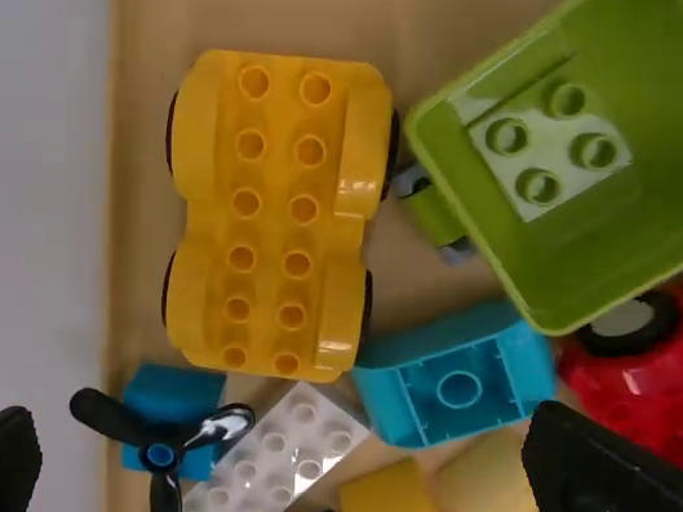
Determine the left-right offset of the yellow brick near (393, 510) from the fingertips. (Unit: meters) Maybe 0.040m to the right.
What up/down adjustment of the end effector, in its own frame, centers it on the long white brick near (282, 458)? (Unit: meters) You'd move 0.078m down.
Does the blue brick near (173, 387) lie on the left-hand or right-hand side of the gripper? Hmm, left.
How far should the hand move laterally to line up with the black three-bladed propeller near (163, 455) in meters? Just about 0.042m to the left.
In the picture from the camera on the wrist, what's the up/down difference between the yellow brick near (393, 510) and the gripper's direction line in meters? Just 0.093m down.
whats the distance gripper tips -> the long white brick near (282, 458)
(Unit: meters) 0.100m, roughly.
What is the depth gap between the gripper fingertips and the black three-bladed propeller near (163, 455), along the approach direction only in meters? 0.057m from the fingertips.
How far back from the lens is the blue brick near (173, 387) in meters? 0.180m from the camera.
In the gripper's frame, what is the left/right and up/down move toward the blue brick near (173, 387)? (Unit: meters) Move 0.039m to the left and 0.051m down.
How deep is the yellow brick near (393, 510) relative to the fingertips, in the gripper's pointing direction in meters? About 0.052m.
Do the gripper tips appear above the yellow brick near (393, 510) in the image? Yes.
